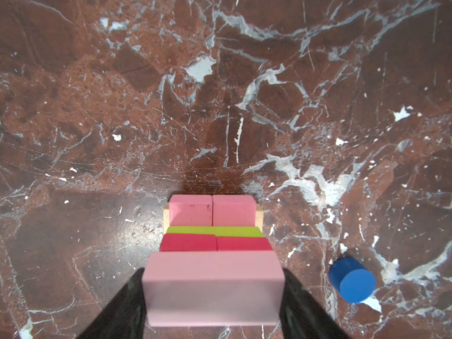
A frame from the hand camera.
If a cover slid in from the right edge of the image, would the top pink bar at (x=213, y=288) be hidden before or after the blue disc at (x=351, y=279)?
After.
Exchanging the blue disc at (x=351, y=279) with the top pink bar at (x=213, y=288), does the blue disc at (x=351, y=279) travel toward the image's right or left side?
Left.
Pulling a blind down over this picture from the top, which disappears first: the top pink bar at (x=213, y=288) or the lime-green bar at (x=213, y=231)?
The lime-green bar.
